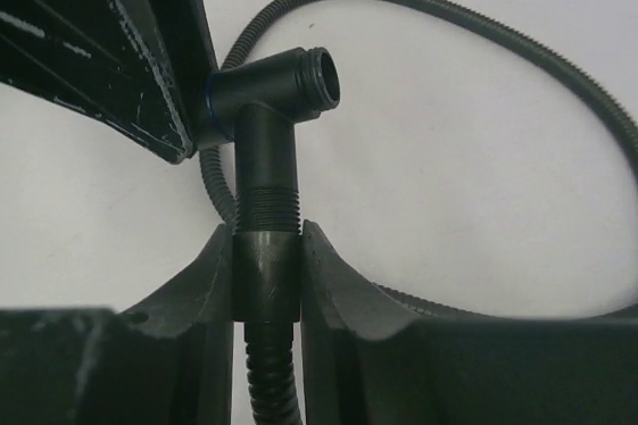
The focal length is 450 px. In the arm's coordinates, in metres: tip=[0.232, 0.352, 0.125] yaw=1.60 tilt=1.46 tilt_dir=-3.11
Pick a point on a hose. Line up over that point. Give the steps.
Hose: pixel (267, 389)
Spot straight below the gripper: (271, 234)
Gap right in the picture: about -0.001 m
Gap up in the picture: about -0.048 m
Picture right, in the arm's axes = (cos(yaw), sin(yaw)) = (cos(1.60), sin(1.60)) = (-0.029, 1.000)
Picture up, in the arm's axes = (-sin(yaw), cos(yaw)) = (-1.000, -0.029)
Move = gap right * picture right + gap up * picture up = -0.001 * (-0.029, 1.000) + (-0.048) * (-1.000, -0.029) = (0.048, 0.000) m
New position = tip + move = (0.232, 0.352) + (0.048, 0.000) = (0.280, 0.352) m
Distance to move = sqrt(0.048^2 + 0.000^2) = 0.048 m
Lined up before moving (within 0.02 m)? 0.048 >= 0.02, so no
